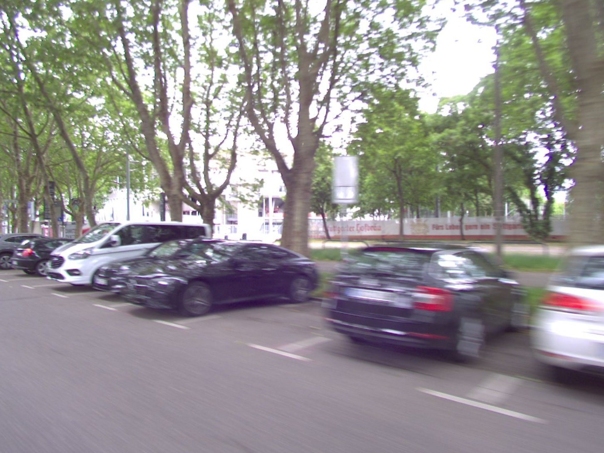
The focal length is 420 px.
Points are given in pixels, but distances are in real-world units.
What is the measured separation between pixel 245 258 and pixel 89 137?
41279mm

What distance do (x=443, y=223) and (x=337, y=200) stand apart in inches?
1276

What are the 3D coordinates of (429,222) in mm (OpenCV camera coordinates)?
(12513, -369, 41783)

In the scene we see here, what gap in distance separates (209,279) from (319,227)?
4276cm

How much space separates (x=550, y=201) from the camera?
32435mm

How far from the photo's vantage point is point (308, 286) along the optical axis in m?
9.85

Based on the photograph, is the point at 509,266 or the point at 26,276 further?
the point at 26,276

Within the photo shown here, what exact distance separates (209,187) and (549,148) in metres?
25.2

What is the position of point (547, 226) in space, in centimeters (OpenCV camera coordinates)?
(1897, -2, 3324)

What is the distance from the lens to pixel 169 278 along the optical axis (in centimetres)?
734

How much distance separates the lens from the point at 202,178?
29.1 metres

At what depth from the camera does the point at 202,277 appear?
25.9ft

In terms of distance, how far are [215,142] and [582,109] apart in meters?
30.2

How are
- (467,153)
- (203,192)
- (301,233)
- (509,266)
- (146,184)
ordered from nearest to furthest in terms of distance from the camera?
1. (509,266)
2. (301,233)
3. (203,192)
4. (467,153)
5. (146,184)

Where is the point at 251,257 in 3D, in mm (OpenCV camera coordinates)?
(-1275, 767, 10353)

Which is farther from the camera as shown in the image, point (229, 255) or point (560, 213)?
point (560, 213)

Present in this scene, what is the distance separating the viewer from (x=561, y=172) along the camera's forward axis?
32.9 meters

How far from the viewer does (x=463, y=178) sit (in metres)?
39.9

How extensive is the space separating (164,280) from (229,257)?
2709 mm

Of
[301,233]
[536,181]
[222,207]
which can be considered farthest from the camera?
[536,181]

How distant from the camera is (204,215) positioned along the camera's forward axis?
2720cm

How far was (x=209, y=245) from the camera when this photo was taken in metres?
9.52

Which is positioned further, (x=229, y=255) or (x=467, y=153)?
(x=467, y=153)
